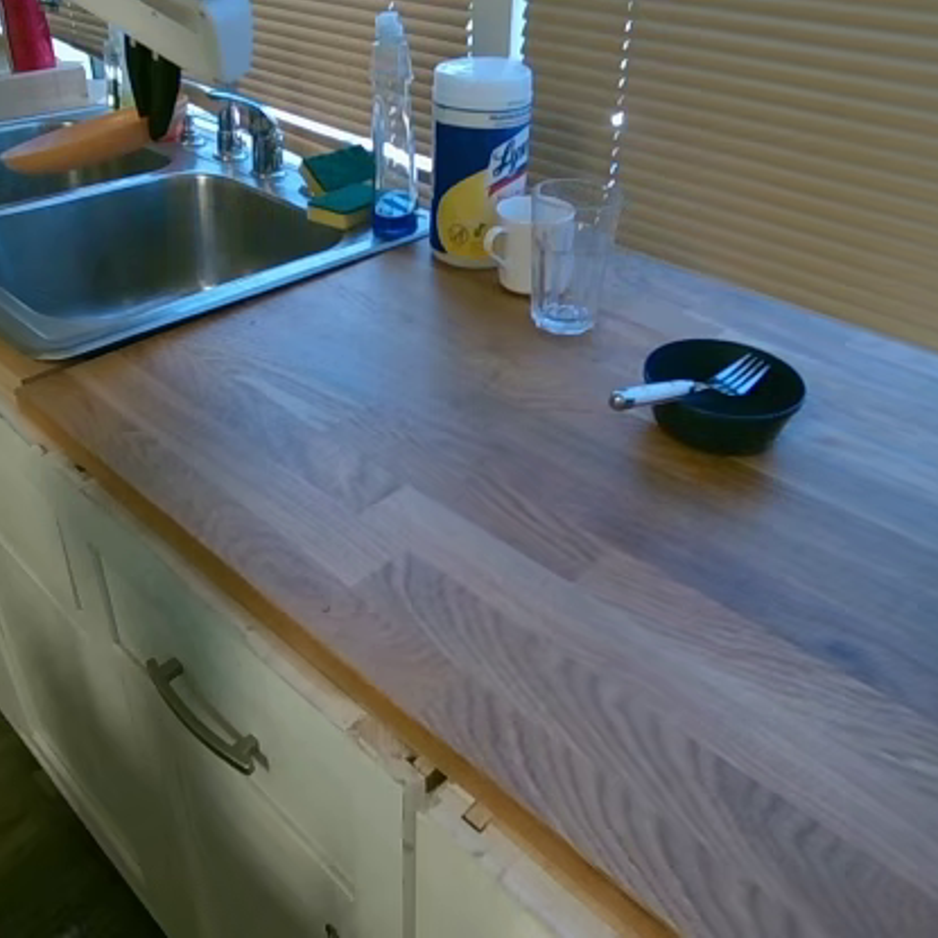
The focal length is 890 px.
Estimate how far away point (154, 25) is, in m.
0.75
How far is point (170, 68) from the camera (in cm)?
78.6
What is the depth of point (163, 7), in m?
0.73
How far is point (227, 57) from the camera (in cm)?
72.2
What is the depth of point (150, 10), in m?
0.74
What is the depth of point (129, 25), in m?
0.76
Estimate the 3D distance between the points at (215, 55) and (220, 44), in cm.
1.1
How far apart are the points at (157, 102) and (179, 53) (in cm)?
7.4
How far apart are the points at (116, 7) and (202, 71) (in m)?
0.10
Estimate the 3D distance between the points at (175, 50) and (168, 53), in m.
0.01
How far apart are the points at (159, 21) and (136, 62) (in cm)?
6.5
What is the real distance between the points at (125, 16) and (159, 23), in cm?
4.2
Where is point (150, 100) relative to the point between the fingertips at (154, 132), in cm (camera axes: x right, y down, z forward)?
0.6, -1.8, -3.6
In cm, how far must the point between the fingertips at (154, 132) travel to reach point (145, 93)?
4.4
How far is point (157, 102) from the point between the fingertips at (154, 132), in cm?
4.5
